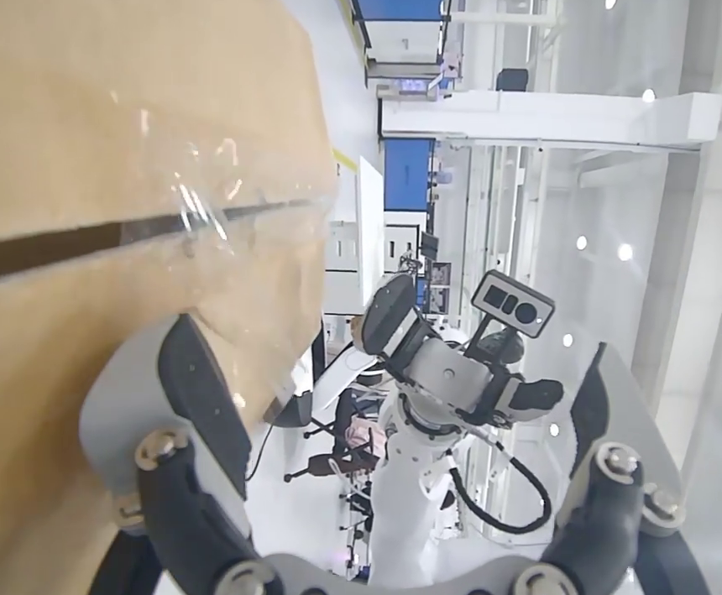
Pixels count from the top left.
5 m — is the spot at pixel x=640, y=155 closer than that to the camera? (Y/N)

N.

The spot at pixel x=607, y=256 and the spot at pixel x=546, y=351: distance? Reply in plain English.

distance from the spot at pixel x=607, y=256 to the spot at pixel x=546, y=351 is roughly 2.23 m

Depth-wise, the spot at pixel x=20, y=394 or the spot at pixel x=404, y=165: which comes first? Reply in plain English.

In this photo, of the spot at pixel x=20, y=394 and the spot at pixel x=404, y=165, the one closer to the camera is the spot at pixel x=20, y=394.

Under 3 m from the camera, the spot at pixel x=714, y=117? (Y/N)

N.

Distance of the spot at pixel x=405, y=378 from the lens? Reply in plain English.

The estimated depth of the spot at pixel x=405, y=378 from the camera is 0.28 m.

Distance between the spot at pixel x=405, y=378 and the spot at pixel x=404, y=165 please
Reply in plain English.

A string stretched from the spot at pixel x=405, y=378 to the spot at pixel x=404, y=165 would measure 8.33 m.

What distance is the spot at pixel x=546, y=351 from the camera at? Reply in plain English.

From the lens, the spot at pixel x=546, y=351 is about 8.08 m away.

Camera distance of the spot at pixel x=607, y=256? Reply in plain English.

The distance between the lens and the spot at pixel x=607, y=256 is 7.56 m.

